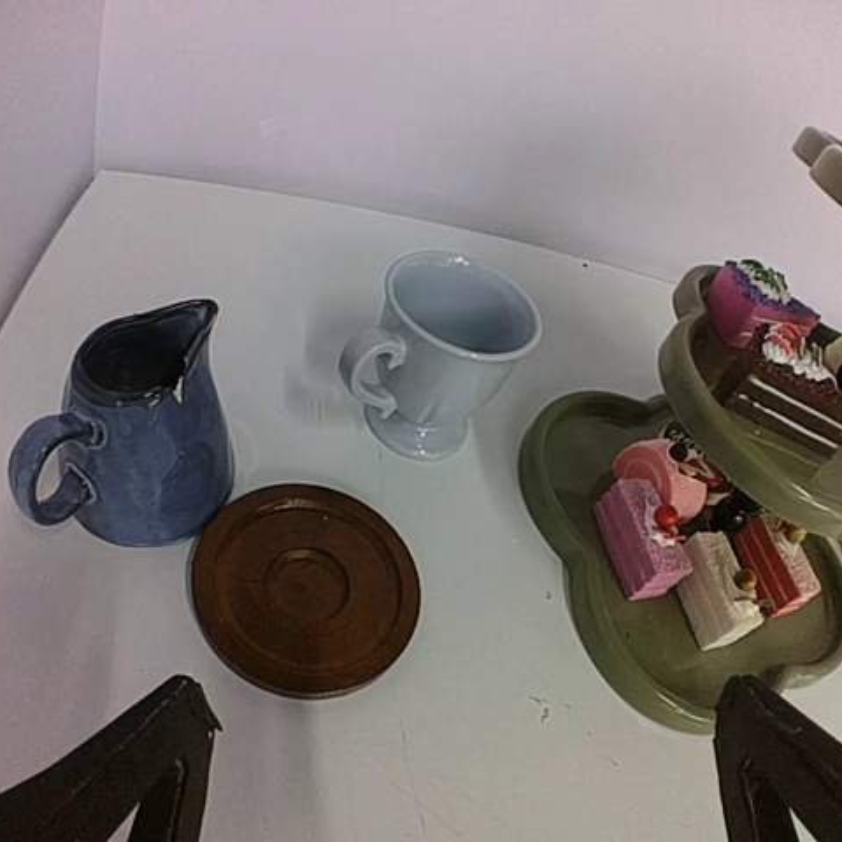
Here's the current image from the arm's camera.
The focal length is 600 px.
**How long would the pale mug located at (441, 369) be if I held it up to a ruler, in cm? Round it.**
12 centimetres

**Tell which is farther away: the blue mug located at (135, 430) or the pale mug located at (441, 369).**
the pale mug

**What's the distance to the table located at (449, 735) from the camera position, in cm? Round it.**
25 centimetres

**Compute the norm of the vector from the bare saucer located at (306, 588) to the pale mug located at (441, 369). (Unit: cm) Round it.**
12 centimetres

